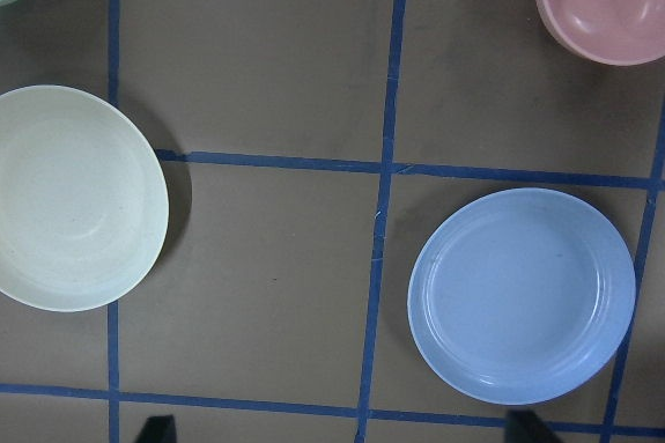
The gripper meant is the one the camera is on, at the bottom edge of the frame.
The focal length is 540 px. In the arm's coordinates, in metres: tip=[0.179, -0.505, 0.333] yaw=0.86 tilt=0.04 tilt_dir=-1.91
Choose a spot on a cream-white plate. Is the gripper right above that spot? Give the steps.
Cream-white plate: at (57, 197)
Going straight down, the gripper lands at: (323, 247)
Offset right in the image ~ -0.243 m
Offset up in the image ~ 0.054 m
Image right, in the arm's axes = (cos(yaw), sin(yaw)) = (cos(0.86), sin(0.86)) = (0.652, 0.758)
Image up, in the arm's axes = (-sin(yaw), cos(yaw)) = (-0.758, 0.652)
Move = offset right * image right + offset up * image up = -0.243 * (0.652, 0.758) + 0.054 * (-0.758, 0.652) = (-0.199, -0.149) m
Goal = tip + move = (0.179, -0.505) + (-0.199, -0.149) = (-0.020, -0.654) m
Length of the move = sqrt((-0.199)**2 + (-0.149)**2) = 0.249 m
Lined up (within 0.02 m)? 0.249 >= 0.02, so no
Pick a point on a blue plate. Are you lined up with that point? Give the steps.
Blue plate: at (521, 295)
Going straight down, the gripper lands at: (323, 247)
Offset right in the image ~ 0.182 m
Offset up in the image ~ -0.049 m
Image right, in the arm's axes = (cos(yaw), sin(yaw)) = (cos(0.86), sin(0.86)) = (0.652, 0.758)
Image up, in the arm's axes = (-sin(yaw), cos(yaw)) = (-0.758, 0.652)
Move = offset right * image right + offset up * image up = 0.182 * (0.652, 0.758) + (-0.049) * (-0.758, 0.652) = (0.156, 0.106) m
Goal = tip + move = (0.179, -0.505) + (0.156, 0.106) = (0.335, -0.399) m
Length of the move = sqrt(0.156**2 + 0.106**2) = 0.189 m
Lined up (within 0.02 m)? 0.189 >= 0.02, so no
